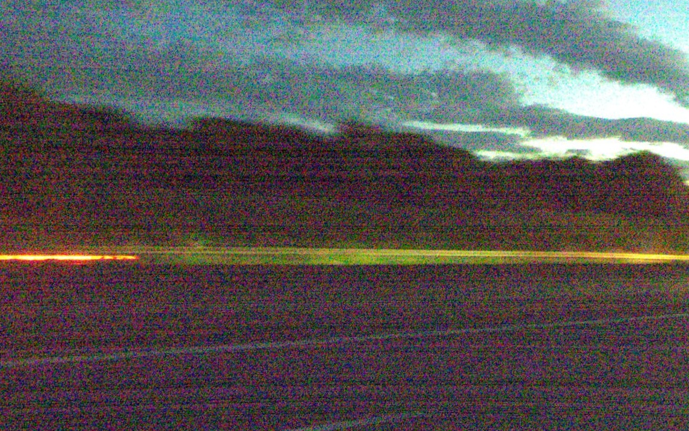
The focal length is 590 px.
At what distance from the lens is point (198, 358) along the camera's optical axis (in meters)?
7.35

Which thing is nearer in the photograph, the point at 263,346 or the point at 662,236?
the point at 263,346

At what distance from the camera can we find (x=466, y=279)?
37.2 ft

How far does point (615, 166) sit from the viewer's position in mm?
58148

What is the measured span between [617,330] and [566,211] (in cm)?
4110

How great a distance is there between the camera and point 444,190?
4633 centimetres

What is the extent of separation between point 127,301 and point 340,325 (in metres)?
3.20

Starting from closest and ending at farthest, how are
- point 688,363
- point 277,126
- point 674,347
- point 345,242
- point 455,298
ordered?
point 688,363 < point 674,347 < point 455,298 < point 345,242 < point 277,126

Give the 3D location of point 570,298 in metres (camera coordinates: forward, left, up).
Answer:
(12.42, -4.94, -1.74)

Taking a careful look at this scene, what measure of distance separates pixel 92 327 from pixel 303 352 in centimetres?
300

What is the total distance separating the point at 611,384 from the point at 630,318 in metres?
6.12

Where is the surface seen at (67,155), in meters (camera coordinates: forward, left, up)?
(34.39, 14.82, 3.08)

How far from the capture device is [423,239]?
37629mm

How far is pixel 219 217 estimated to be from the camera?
35.0m

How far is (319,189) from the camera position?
44.6m

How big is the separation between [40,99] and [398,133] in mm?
24298

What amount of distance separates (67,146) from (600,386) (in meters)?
33.5

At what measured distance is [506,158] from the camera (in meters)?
55.6

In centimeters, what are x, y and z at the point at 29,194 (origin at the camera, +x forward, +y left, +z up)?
(3060, 1493, 91)

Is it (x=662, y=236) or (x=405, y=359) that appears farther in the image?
(x=662, y=236)

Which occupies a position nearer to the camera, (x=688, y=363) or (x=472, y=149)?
(x=688, y=363)

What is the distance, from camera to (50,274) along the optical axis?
919 cm

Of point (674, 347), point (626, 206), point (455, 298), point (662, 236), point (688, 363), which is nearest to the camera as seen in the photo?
point (688, 363)
